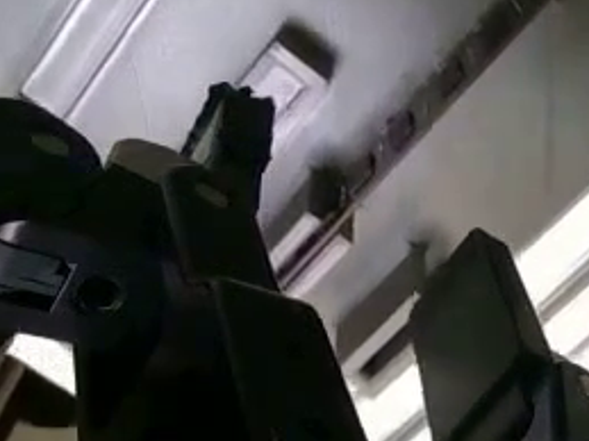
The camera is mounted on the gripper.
The camera sees the surface at 21,385 at a depth of 0.474 m.
Along the camera's viewing axis, the surface at 101,128 is 0.237 m out.
Looking at the ram at 471,67 and the surface at 578,294, the one further back is the surface at 578,294.
Between the surface at 337,335 and the surface at 108,196, the one that comes first in depth is the surface at 108,196.
Depth comparison of the surface at 103,185 and the surface at 394,114: the farther is the surface at 394,114.
In the real scene, the surface at 337,335 and the ram at 471,67 are separated by 0.089 m, point to point.
distance from the surface at 578,294 to the surface at 21,385 is roughly 0.319 m
